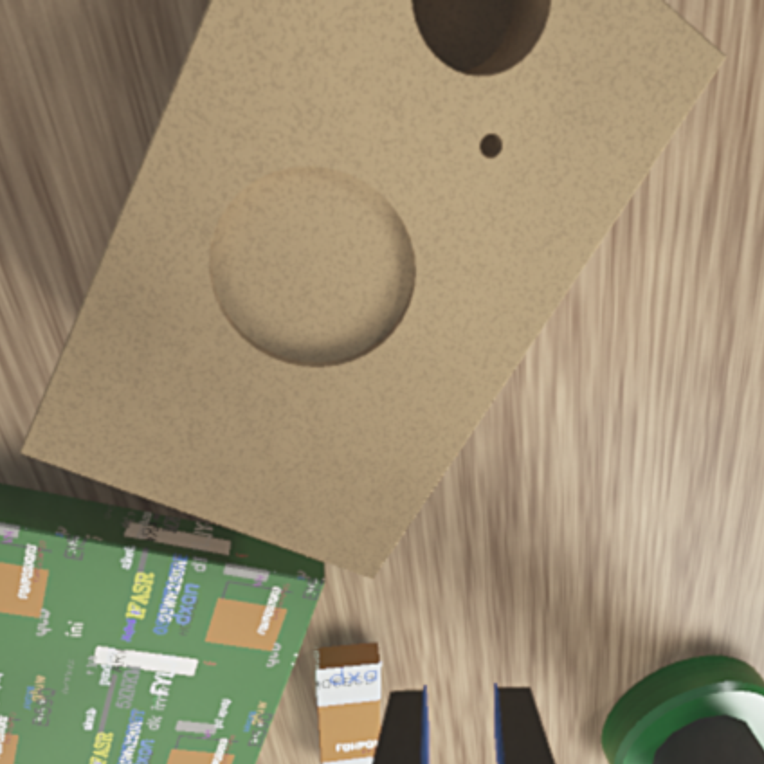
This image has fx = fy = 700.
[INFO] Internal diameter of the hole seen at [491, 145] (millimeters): 5 millimeters
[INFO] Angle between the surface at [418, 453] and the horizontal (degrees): 0°
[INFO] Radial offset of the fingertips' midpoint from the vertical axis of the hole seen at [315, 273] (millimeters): 77 millimeters
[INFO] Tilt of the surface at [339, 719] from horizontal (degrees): 0°
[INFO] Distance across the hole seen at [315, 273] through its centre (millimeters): 43 millimeters
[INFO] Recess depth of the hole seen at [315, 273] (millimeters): 3 millimeters
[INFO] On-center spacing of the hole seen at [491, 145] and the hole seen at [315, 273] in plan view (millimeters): 45 millimeters
